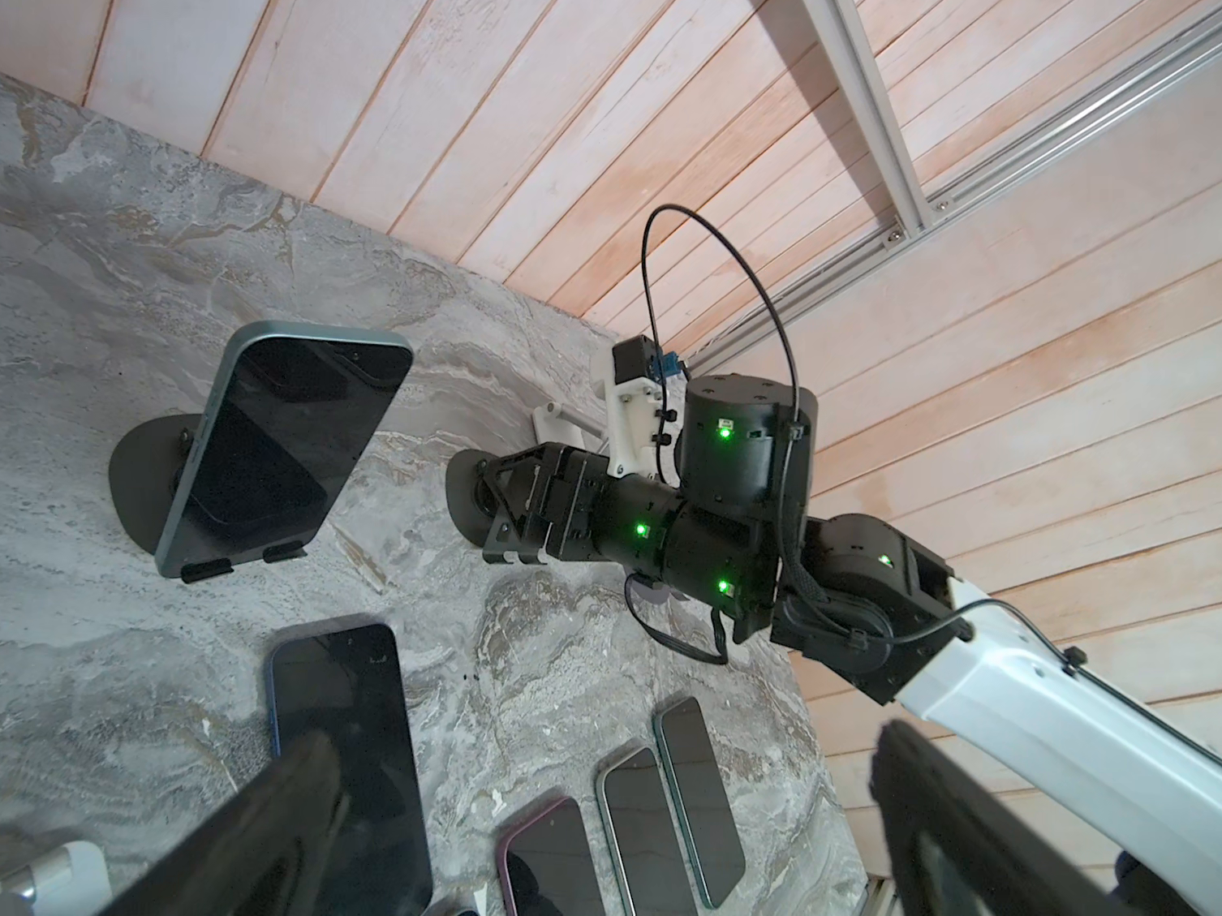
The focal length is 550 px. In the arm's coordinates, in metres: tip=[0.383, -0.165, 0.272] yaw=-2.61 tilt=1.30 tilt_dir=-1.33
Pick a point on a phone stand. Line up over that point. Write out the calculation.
Phone stand: pixel (151, 451)
Spot straight below the gripper: (160, 880)
Offset right in the image ~ -0.082 m
Offset up in the image ~ 0.168 m
Image right, in the arm's axes = (cos(yaw), sin(yaw)) = (cos(-2.61), sin(-2.61)) = (-0.862, -0.507)
Image up, in the arm's axes = (-sin(yaw), cos(yaw)) = (0.507, -0.862)
Move = offset right * image right + offset up * image up = -0.082 * (-0.862, -0.507) + 0.168 * (0.507, -0.862) = (0.156, -0.103) m
Target = tip + move = (0.383, -0.165) + (0.156, -0.103) = (0.539, -0.268) m
Length of the move = sqrt(0.156**2 + (-0.103)**2) = 0.187 m
Lined up to begin with (within 0.02 m)? 0.187 >= 0.02, so no
